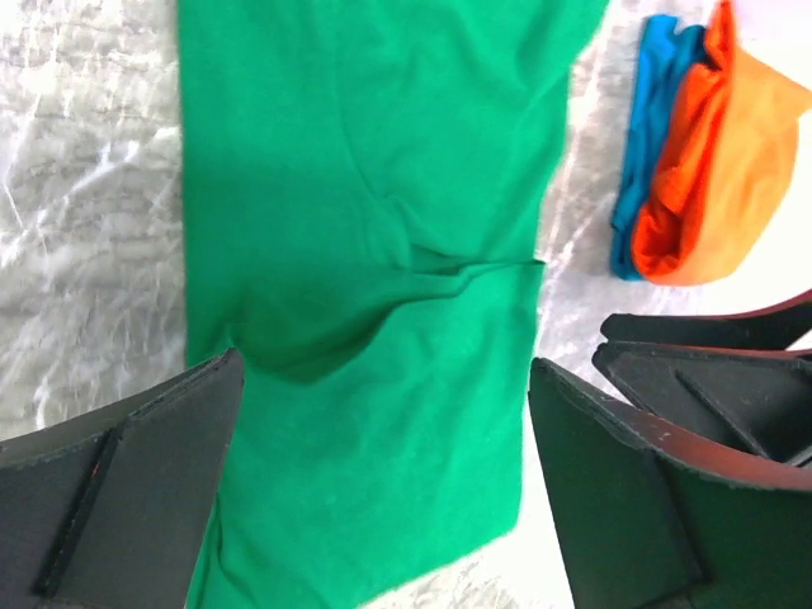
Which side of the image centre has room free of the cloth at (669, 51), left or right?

Left

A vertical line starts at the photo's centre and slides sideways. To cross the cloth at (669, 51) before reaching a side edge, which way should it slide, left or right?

Right

